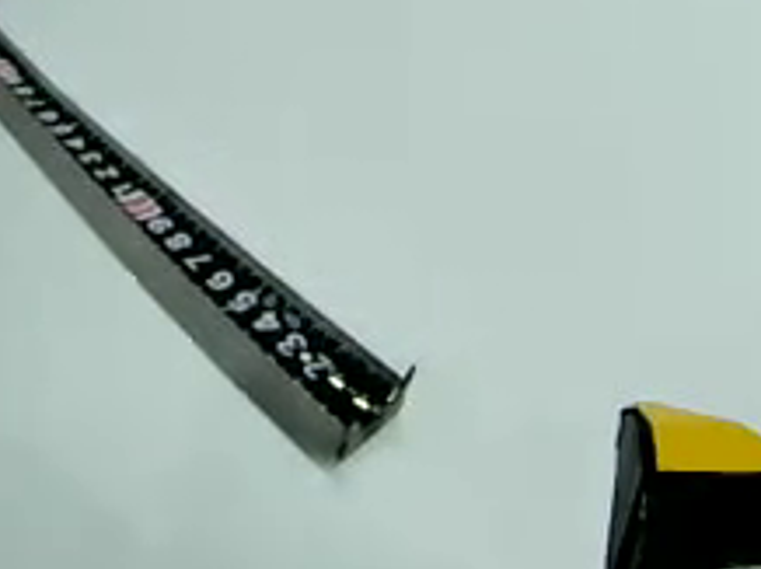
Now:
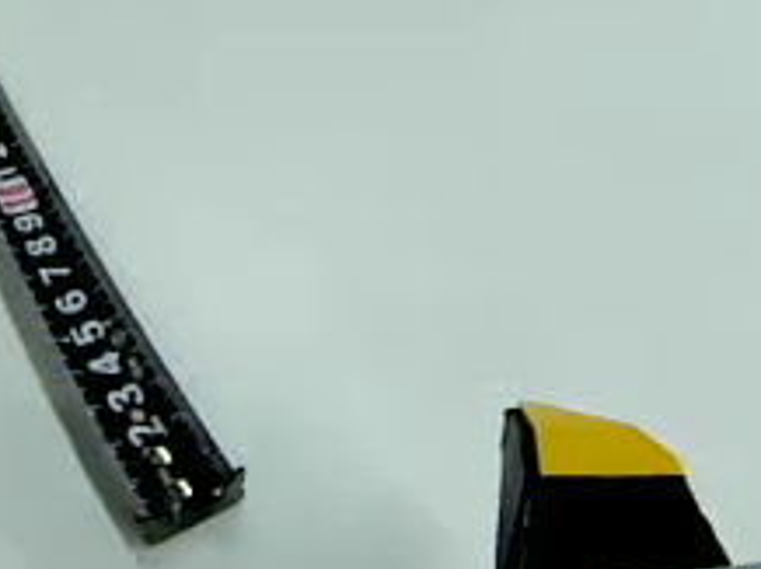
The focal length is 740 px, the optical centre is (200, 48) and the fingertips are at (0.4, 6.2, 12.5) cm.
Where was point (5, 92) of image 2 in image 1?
[96, 124]
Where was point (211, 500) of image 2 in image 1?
[384, 408]
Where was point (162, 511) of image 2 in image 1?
[353, 425]
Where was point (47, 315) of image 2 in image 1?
[206, 293]
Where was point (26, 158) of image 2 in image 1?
[137, 175]
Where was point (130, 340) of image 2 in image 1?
[282, 300]
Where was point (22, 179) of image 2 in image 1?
[141, 192]
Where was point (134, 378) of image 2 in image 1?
[294, 329]
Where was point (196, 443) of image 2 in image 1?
[363, 365]
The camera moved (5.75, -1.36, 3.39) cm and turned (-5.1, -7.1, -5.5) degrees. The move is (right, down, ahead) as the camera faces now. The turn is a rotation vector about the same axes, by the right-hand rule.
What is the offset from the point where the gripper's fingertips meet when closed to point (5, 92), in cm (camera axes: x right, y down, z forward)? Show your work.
Same point in image 1: (96, 124)
Lens distortion: small
Corrected for the turn = (96, 124) rotated by (5.1, 7.1, 5.5) degrees = (185, 52)
Shift in x = 185 - 5 = 180 px
Pixels from centre = 185 - 200 = -15 px
Depth = (focal length * move right - pixels from centre * move ahead) / shift = (740 * 5.75 - (-15) * 3.39) / 180 = (4255 - (-50.85)) / 180 = 4305.85 / 180 = 23.9 cm
Right of the camera ≈ -6.5 cm
Down from the camera ≈ 1.5 cm
Offset = (right, down, depth) - fingertips = (-6.5, 1.5, 23.9) - (0.4, 6.2, 12.5) = (-6.9, -4.7, 11.4) cm
Between the fingers? no
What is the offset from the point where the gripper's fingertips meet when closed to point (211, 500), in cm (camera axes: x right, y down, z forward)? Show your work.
Same point in image 1: (384, 408)
Lens distortion: too large to triangulate
Estimated depth ≈ 13.6 cm
Right of the camera ≈ 0.2 cm
Down from the camera ≈ 9.6 cm
Offset = (right, down, depth) - fingertips = (0.2, 9.6, 13.6) - (0.4, 6.2, 12.5) = (-0.2, 3.4, 1.1) cm
Between the fingers? no
